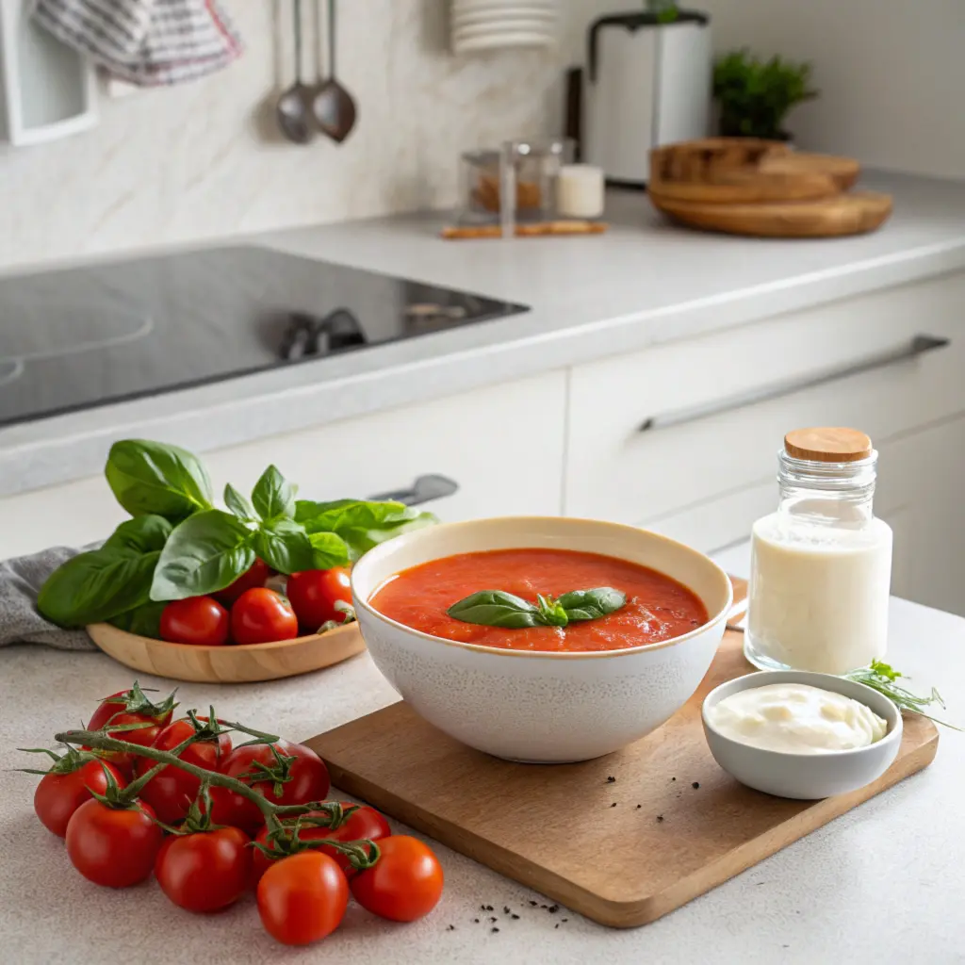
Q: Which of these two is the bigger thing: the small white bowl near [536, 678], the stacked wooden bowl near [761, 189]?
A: Larger one: the stacked wooden bowl.
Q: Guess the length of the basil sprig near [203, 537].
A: Approximately 0.23 metres.
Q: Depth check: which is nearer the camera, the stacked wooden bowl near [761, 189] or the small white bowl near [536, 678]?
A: The small white bowl.
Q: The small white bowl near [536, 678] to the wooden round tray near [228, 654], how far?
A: About 0.24 metres apart.
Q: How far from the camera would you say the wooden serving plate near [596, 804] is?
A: Roughly 1.10 metres from the viewpoint.
